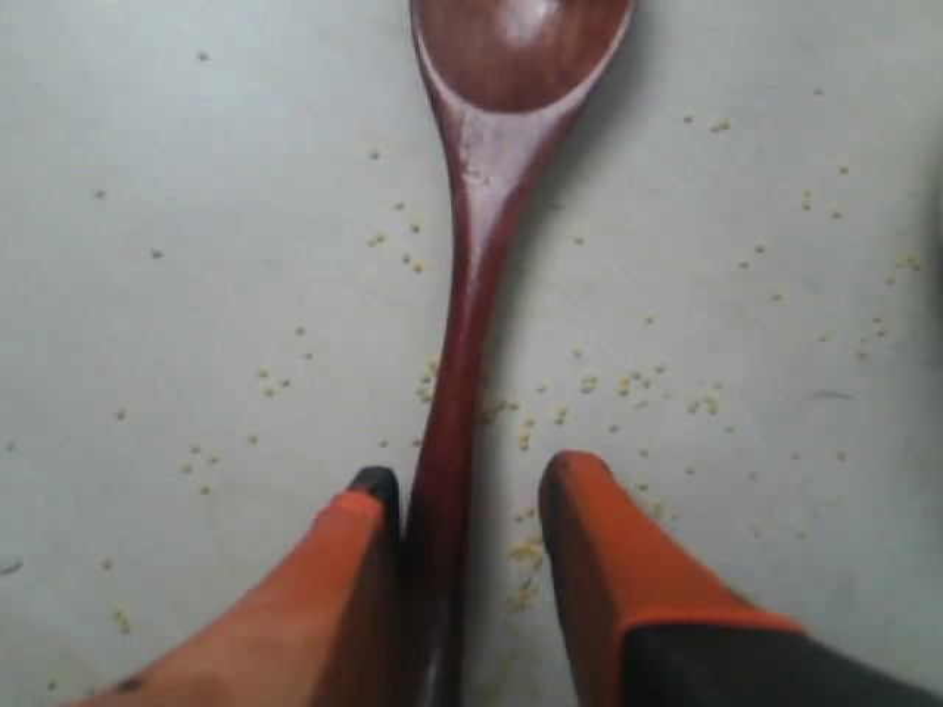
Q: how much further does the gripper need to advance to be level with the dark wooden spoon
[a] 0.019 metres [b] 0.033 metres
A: [b]
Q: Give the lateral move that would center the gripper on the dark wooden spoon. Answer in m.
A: right: 0.006 metres
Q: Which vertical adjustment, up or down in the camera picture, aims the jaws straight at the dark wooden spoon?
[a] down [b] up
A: [b]
